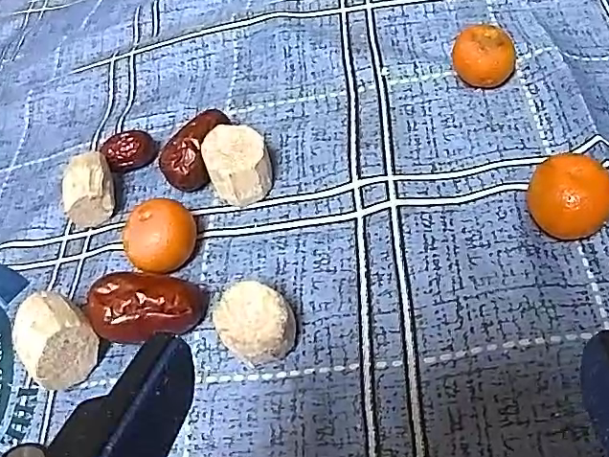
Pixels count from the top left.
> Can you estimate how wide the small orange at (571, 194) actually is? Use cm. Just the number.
3
